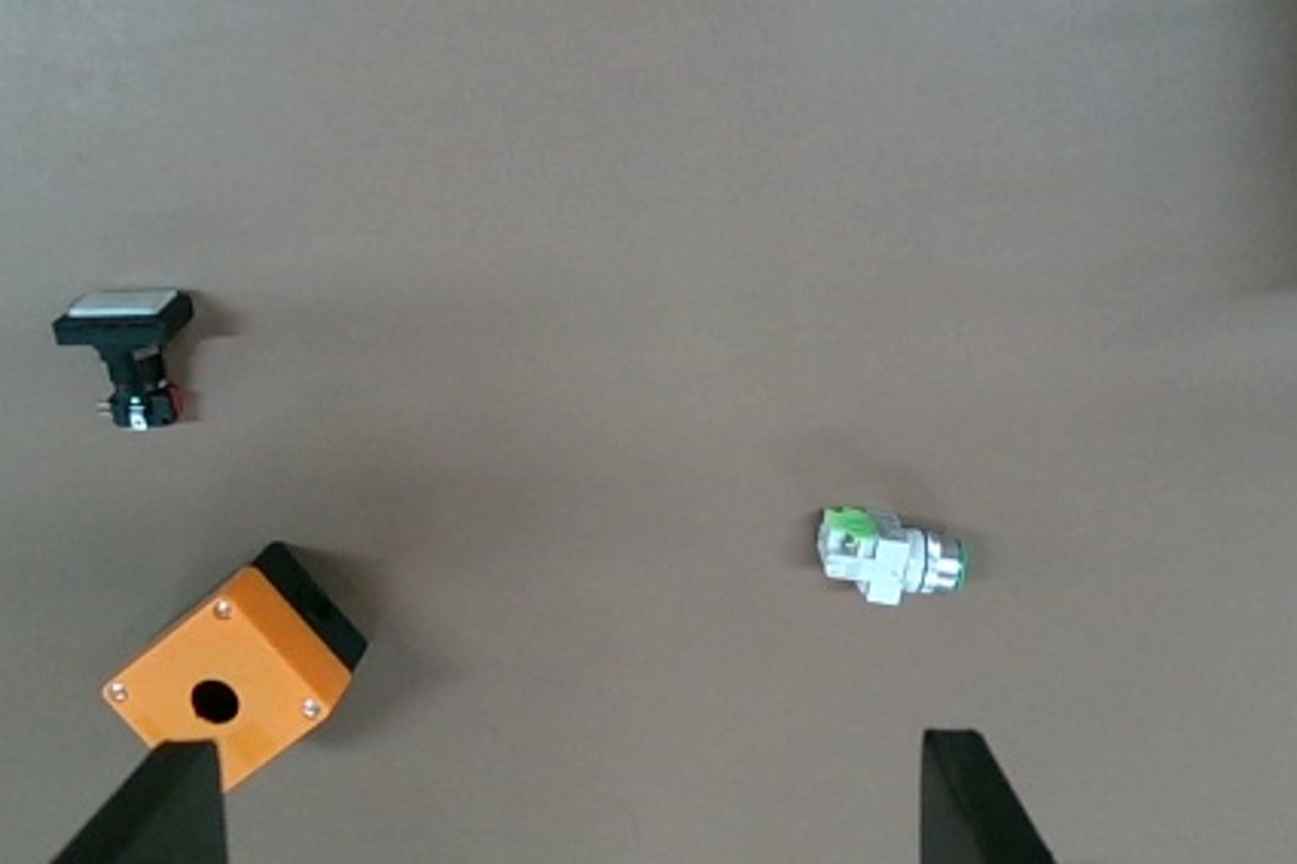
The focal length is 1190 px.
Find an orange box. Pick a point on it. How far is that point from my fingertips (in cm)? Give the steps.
Where the fingertips would meet: at (579, 762), depth ≈ 16.4 cm
Orange box: at (233, 670), depth ≈ 51.1 cm
Ahead = object depth - fingertip depth = 51.1 - 16.4 = 34.7 cm
Right of the fingertips ≈ -17.2 cm
Down from the fingertips ≈ 9.2 cm
Total distance = √(ahead² + right² + down²) = √(34.7² + (-17.2)² + 9.2²) = 39.8 cm
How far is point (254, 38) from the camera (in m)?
0.52
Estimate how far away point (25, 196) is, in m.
0.54
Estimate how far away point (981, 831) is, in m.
0.12
